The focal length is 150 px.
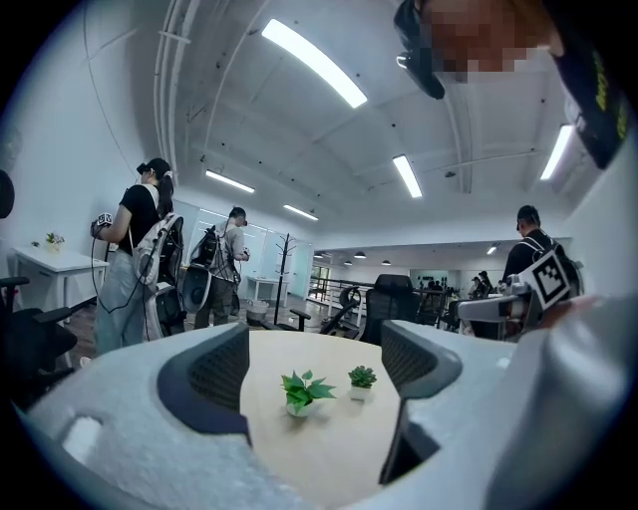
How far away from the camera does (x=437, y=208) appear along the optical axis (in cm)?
324.8

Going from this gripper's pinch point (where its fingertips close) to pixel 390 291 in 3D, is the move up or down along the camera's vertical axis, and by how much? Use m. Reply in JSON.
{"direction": "down", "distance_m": 0.328}

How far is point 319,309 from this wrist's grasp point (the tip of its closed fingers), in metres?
4.68

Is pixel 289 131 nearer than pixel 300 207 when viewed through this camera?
Yes

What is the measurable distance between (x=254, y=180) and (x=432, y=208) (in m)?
4.99

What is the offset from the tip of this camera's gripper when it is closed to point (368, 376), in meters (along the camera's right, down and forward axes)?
(0.121, 0.269, 0.199)

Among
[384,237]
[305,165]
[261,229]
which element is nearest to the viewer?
[305,165]

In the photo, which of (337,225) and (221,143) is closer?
(221,143)

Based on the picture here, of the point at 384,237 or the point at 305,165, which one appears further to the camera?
the point at 384,237

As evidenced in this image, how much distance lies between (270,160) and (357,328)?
4.38m

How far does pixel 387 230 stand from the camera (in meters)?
4.15

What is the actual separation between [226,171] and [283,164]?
1.67 m

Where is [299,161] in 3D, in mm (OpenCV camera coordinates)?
(-451, -2179, 3385)

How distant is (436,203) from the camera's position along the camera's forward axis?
3275 millimetres

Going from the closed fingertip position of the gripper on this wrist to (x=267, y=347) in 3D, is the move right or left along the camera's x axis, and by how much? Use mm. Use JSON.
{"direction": "left", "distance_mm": 212}

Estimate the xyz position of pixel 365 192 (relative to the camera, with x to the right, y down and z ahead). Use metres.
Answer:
(1.406, -1.711, 4.204)

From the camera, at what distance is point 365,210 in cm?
478.0

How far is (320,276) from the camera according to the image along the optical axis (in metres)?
5.59

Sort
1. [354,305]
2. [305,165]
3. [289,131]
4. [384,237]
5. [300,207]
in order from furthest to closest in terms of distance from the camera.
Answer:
[300,207] > [384,237] > [305,165] > [289,131] > [354,305]

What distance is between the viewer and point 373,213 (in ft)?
14.99

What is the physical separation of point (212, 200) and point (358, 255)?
4.87 metres

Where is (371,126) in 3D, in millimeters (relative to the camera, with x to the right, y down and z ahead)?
(938, -2188, 2122)

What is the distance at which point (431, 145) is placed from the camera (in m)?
2.11

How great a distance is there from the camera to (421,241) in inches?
135.32

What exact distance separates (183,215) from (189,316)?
2703 millimetres

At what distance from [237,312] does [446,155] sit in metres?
5.41

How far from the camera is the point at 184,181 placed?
3.10 meters
